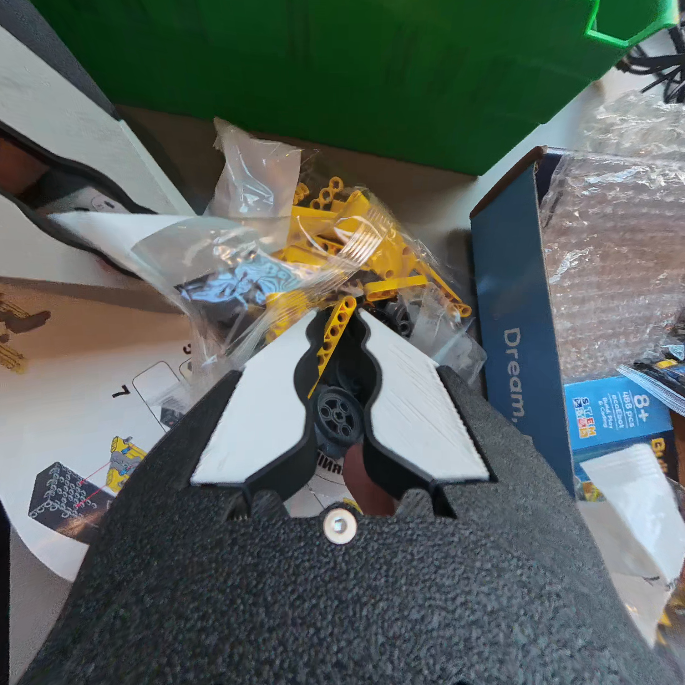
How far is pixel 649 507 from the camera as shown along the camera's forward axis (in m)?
0.10

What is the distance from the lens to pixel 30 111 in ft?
0.30

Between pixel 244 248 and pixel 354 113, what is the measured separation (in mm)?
114

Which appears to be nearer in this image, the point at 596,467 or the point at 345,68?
the point at 596,467

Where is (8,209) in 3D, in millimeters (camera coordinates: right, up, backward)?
(-108, 43, -93)

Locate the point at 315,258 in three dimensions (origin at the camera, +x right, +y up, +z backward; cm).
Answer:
(-1.3, 4.0, -13.7)

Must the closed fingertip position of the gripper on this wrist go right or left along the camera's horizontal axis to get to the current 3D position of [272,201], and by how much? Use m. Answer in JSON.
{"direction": "left", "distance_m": 0.035}

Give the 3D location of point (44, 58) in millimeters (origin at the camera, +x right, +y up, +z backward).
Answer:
(-95, 91, -92)

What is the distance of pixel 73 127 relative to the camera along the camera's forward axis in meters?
0.10

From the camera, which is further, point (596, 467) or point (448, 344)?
point (448, 344)

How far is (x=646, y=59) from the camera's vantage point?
21.5 centimetres

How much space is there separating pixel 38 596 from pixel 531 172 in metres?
0.31

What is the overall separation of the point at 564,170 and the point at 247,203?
154mm

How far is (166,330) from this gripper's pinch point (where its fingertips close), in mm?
96

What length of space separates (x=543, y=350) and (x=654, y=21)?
0.14 metres

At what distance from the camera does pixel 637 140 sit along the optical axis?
135mm

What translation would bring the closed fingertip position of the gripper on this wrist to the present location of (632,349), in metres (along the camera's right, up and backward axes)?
(0.203, -0.019, -0.048)

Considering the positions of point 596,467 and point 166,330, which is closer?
point 596,467

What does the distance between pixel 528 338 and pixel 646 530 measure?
0.08 m

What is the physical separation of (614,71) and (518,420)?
322 mm

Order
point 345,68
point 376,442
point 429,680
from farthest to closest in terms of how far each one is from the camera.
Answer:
1. point 345,68
2. point 376,442
3. point 429,680

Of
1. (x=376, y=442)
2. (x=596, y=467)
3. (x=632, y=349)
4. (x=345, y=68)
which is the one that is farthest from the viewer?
(x=632, y=349)

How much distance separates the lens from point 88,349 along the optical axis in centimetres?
14.9

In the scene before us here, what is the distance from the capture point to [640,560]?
0.10m

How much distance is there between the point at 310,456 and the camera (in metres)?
0.07

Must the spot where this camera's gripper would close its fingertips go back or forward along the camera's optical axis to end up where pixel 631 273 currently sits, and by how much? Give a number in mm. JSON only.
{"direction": "forward", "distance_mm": 38}

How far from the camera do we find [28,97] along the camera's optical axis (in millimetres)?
91
